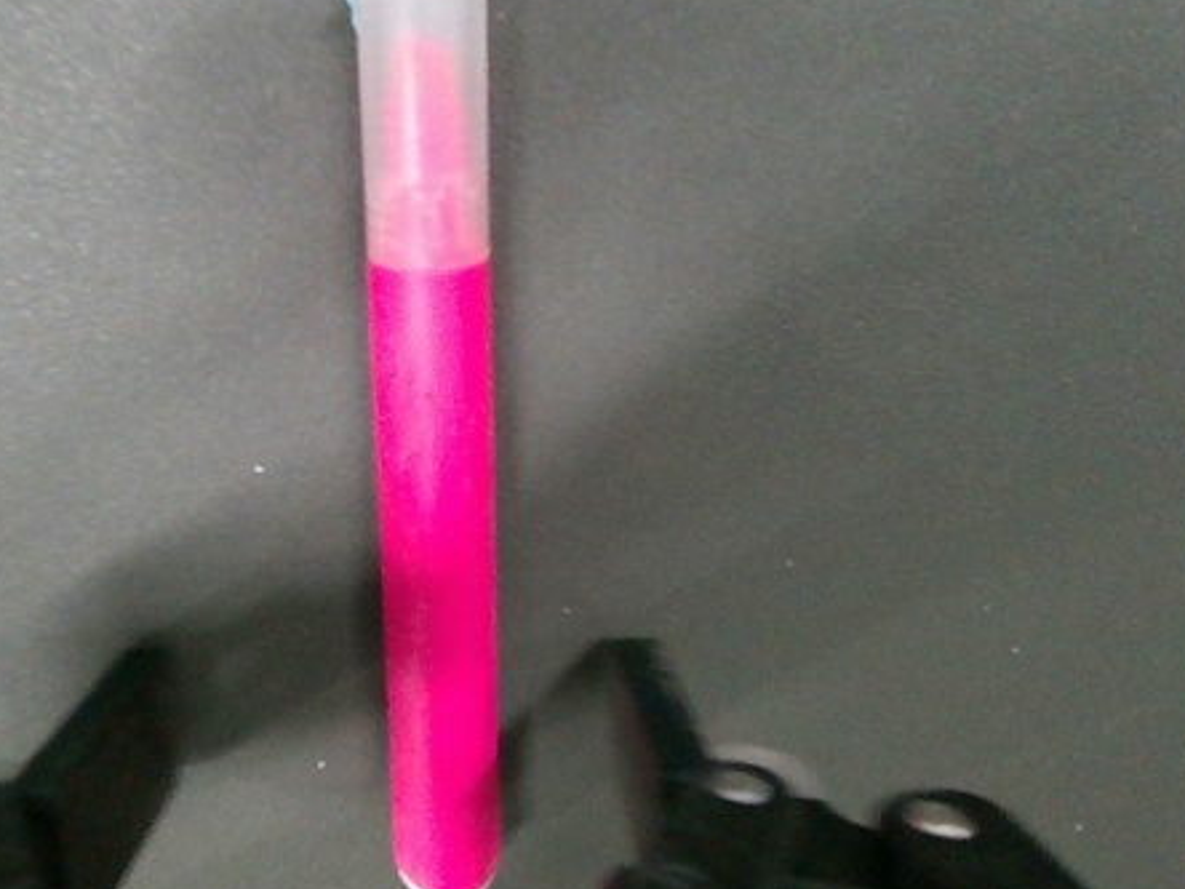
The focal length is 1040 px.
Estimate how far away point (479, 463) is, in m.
0.136
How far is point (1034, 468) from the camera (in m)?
0.153
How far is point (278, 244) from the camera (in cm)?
13.7
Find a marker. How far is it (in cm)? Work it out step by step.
Location: (431, 540)
Opposite edges: (374, 439), (494, 436)
Size in the image = sqrt((494 - 374)**2 + (439 - 436)**2) = 120 px
Physical size ~ 1.6 cm
Depth = focal length * physical size / size in the image = 1040 * 1.6 / 120 = 13.9 cm
